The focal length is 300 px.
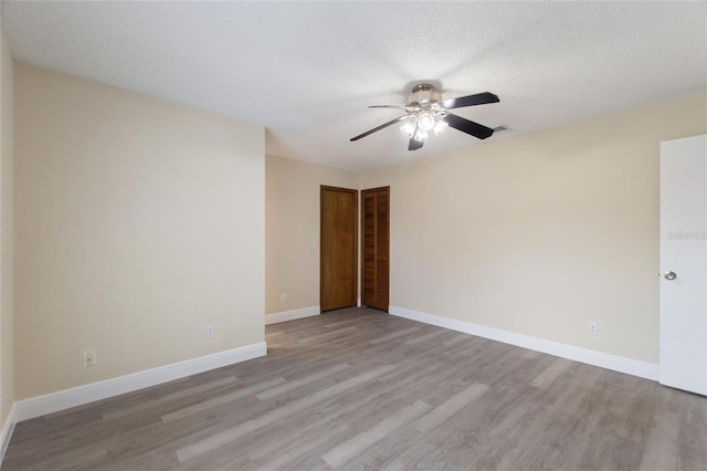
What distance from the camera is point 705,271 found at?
2385 mm

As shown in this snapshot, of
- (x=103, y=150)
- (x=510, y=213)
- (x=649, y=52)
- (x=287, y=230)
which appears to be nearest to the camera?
(x=649, y=52)

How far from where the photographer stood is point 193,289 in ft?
9.14

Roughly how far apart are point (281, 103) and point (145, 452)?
8.86 ft

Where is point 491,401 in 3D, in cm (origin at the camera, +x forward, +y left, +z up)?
(232, -108, -131)

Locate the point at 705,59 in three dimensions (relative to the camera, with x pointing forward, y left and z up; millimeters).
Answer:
(1985, -2364, 1184)

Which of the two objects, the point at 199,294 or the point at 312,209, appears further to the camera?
the point at 312,209

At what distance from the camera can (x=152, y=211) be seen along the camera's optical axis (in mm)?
2562

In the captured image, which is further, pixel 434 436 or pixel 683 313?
pixel 683 313

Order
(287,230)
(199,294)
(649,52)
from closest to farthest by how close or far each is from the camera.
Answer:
(649,52), (199,294), (287,230)

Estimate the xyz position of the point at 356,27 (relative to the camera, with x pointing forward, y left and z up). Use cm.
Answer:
(168, -2, 119)

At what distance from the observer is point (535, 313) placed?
3.39 meters

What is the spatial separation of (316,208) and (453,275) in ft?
7.86

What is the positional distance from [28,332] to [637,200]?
5.07 metres

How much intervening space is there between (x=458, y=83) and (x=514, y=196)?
1840 mm

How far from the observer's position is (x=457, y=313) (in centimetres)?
410

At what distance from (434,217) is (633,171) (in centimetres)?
219

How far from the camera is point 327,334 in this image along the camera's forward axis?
3.89 m

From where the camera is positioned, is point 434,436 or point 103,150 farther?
point 103,150

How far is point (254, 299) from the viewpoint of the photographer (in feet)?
10.4

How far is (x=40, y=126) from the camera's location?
2.12 m

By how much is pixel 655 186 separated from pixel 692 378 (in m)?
1.63

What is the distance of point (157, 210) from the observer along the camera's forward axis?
258cm
